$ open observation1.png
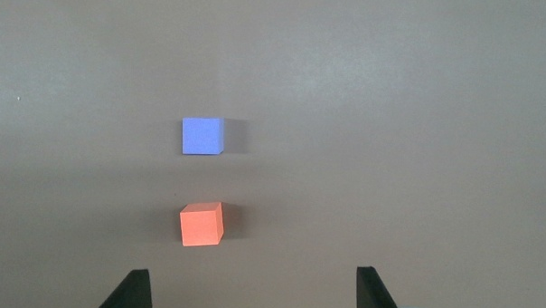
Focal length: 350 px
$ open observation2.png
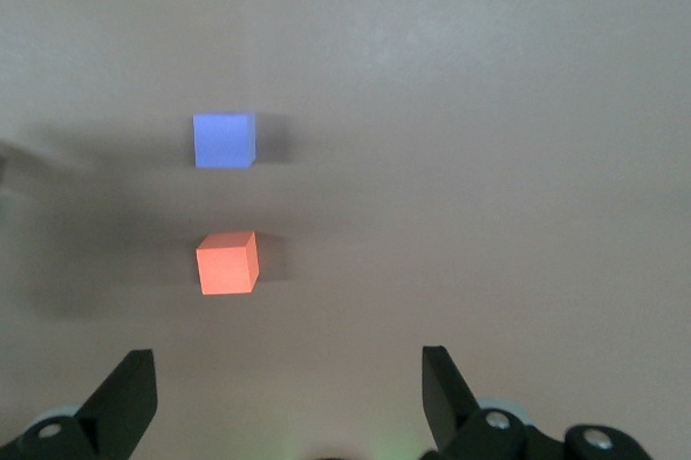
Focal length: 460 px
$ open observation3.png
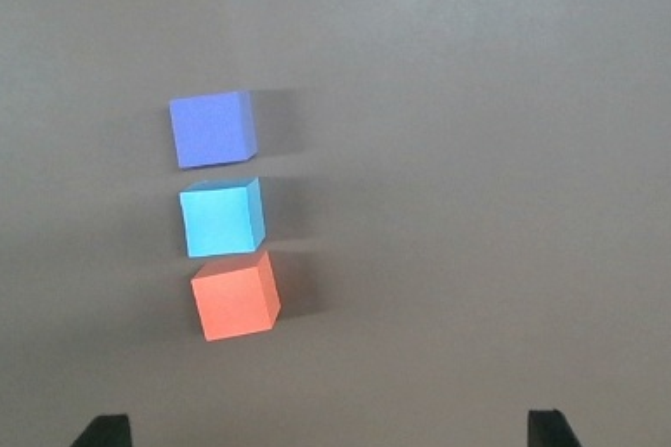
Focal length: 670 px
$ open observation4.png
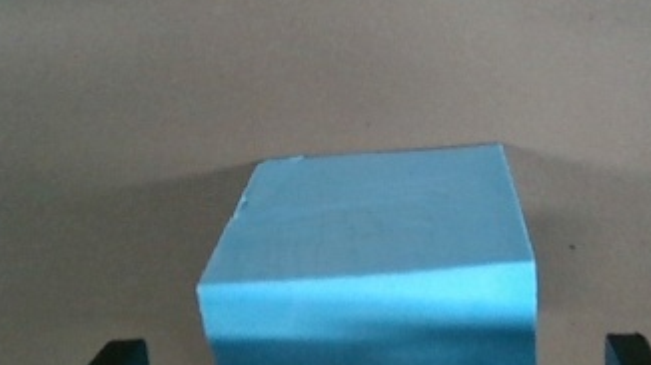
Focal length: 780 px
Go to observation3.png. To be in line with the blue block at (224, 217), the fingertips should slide 12 cm left.
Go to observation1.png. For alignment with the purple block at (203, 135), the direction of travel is left.
